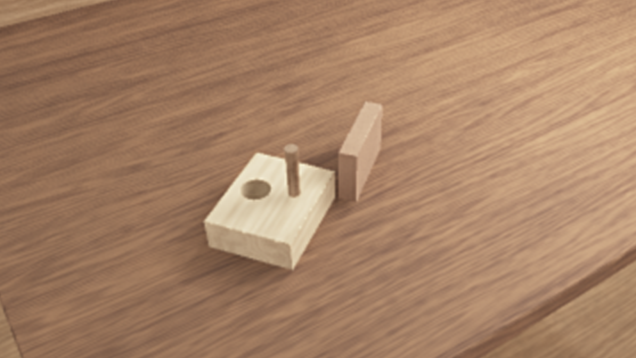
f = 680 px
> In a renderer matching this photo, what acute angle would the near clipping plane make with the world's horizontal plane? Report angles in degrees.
approximately 49 deg
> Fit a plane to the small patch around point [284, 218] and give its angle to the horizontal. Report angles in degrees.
approximately 0 deg
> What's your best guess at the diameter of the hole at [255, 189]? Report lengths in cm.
approximately 3.2 cm
